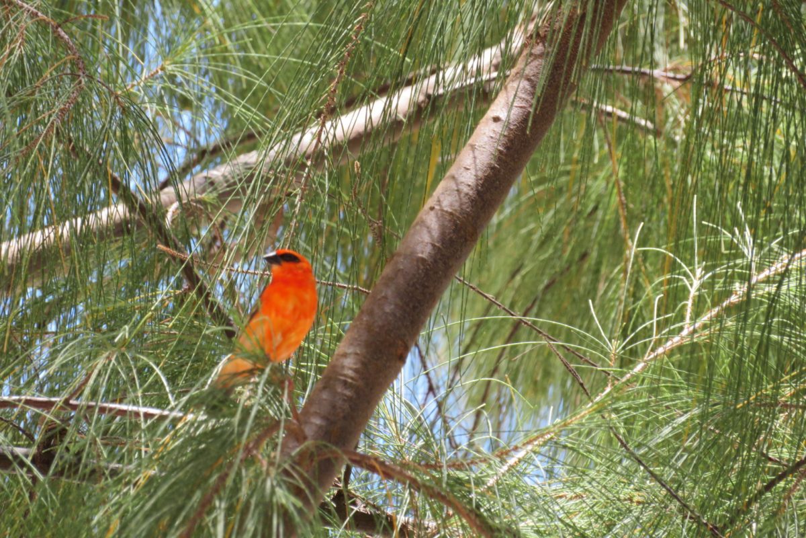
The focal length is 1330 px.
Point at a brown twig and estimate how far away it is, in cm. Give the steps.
Pixel: (251, 272)
Edges: (158, 249), (367, 291)
Apparent size = √((367 - 158)² + (291 - 249)²) = 213 px
Real size ≈ 17.0 cm
Depth = focal length × real size / apparent size = 1330 × 17.0 / 213 = 106.2 cm
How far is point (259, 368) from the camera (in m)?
0.886
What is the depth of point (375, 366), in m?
0.934
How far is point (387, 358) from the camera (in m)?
0.942
